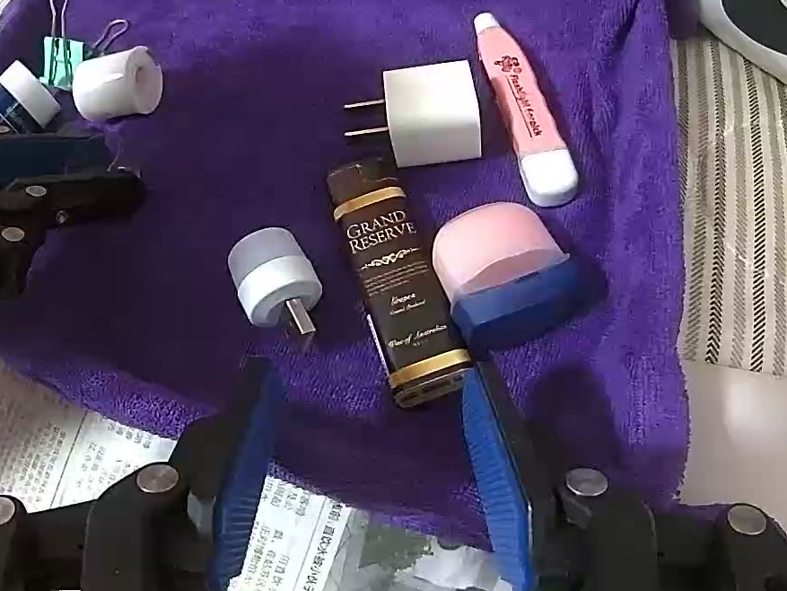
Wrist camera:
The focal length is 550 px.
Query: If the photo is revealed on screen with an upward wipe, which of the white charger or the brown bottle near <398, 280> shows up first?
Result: The brown bottle
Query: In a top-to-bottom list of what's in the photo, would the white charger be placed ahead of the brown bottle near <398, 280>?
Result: Yes
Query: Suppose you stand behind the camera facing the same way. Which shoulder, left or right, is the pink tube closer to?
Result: Right
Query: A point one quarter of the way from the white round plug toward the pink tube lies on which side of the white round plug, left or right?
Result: Right
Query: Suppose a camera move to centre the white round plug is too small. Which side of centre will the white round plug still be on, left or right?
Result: Left
